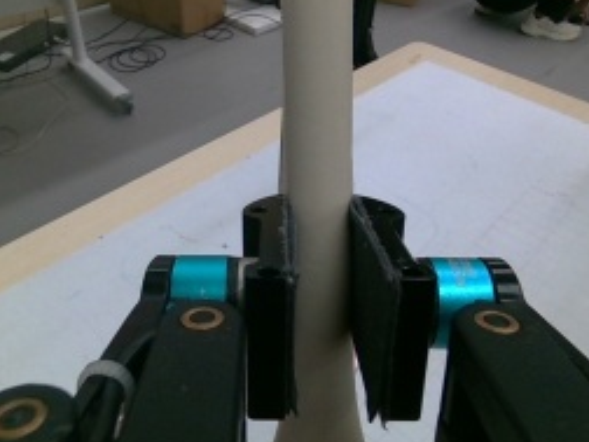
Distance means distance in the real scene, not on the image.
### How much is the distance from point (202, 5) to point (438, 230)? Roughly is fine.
2.1 metres

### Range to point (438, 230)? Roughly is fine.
0.5 metres

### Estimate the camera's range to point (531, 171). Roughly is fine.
0.6 metres

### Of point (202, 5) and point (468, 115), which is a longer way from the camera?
point (202, 5)

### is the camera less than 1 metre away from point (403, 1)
no

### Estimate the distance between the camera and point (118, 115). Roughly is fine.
1.8 metres

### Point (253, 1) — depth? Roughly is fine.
2.6 metres

